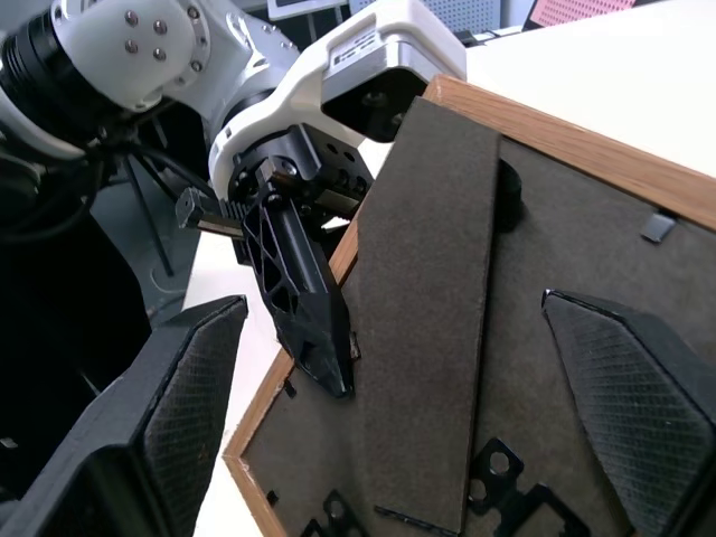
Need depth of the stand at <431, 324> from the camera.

11.6cm

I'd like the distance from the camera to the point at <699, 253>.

9.3cm

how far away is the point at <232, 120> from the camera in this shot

17.9cm

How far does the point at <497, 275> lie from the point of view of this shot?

11.3cm

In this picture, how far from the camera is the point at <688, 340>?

8.6cm

